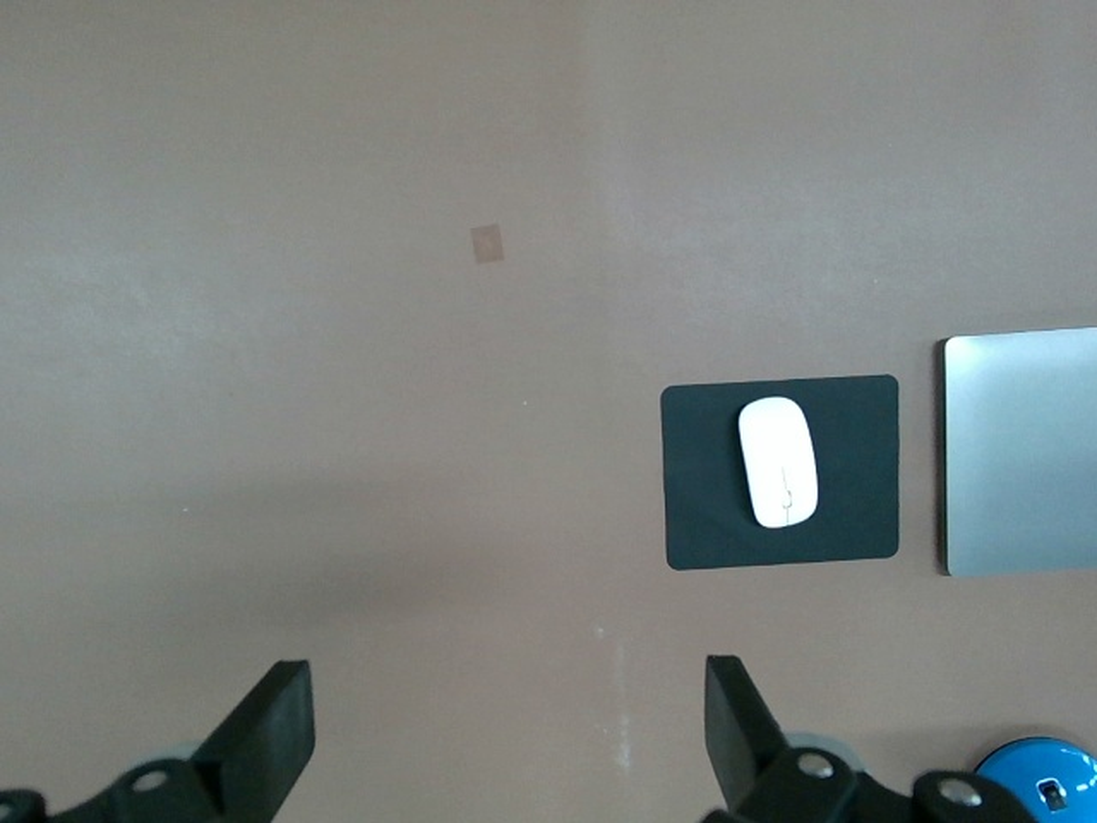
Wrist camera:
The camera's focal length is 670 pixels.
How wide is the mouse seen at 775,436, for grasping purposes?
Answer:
Roughly 60 mm.
